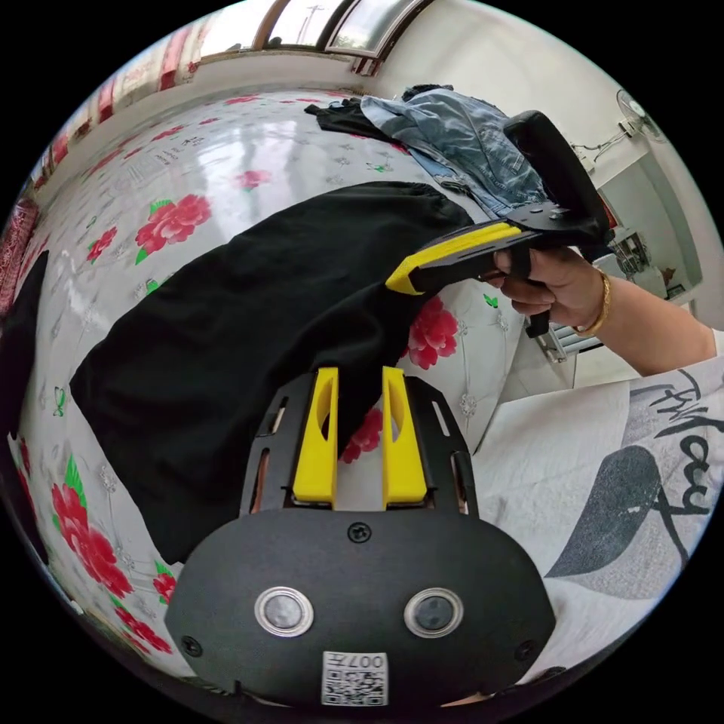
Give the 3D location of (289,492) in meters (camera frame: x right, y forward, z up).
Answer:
(-0.025, 0.061, -0.041)

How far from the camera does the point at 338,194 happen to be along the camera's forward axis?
0.250 m

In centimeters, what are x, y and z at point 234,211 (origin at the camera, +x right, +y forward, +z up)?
(-18.6, 21.8, 22.4)

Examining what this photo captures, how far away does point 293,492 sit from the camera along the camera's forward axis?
61 mm

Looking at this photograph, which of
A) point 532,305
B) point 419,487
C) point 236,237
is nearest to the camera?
point 419,487

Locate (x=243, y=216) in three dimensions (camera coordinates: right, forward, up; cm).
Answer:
(-16.8, 22.0, 21.0)

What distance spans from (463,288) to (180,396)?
381 mm

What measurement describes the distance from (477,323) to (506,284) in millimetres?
155

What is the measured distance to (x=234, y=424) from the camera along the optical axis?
0.153 metres

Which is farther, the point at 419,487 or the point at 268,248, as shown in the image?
the point at 268,248

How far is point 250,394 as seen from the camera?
0.546 ft

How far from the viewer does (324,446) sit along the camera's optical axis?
7.5 cm

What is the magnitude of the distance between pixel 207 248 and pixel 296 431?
0.266m

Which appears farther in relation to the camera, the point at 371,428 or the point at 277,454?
the point at 371,428

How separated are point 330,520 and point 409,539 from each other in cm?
2.2

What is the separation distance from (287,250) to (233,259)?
62 millimetres

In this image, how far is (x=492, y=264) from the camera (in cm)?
10.8

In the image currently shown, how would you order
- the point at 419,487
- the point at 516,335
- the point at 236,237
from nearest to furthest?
the point at 419,487 < the point at 236,237 < the point at 516,335

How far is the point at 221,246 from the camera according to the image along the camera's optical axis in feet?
0.602

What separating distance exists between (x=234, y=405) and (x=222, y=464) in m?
0.053

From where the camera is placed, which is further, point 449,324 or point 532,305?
point 449,324

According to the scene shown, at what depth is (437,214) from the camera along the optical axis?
0.274 m

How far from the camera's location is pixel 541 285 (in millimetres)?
123
